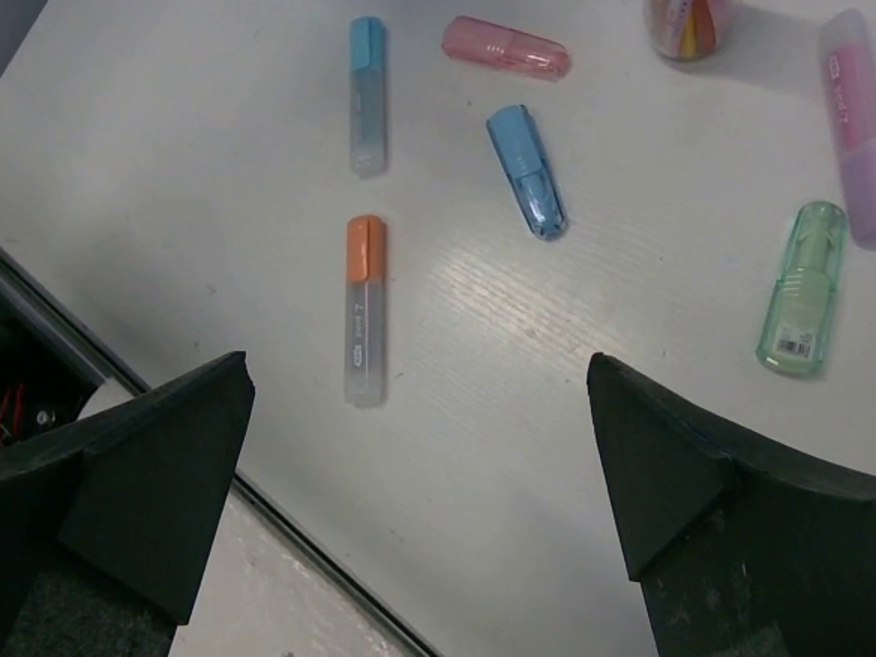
How should I move, left or right, to get my gripper in line with the pink-capped cylinder at 473,41?
=> right
How much approach distance remains between the fingertips and the pink-capped cylinder at 473,41?
=> approximately 11 inches
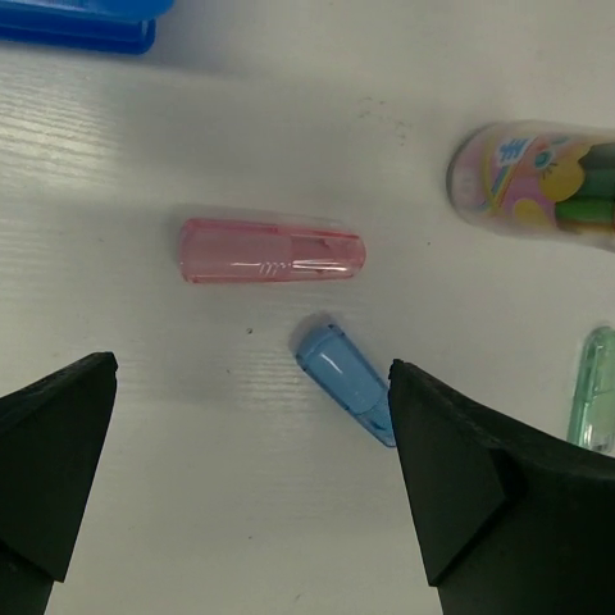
How should I move, left or right, to get my gripper in line with the blue tray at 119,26?
=> left
How much approach distance remains between the fingertips and the blue tray?
=> approximately 4 inches
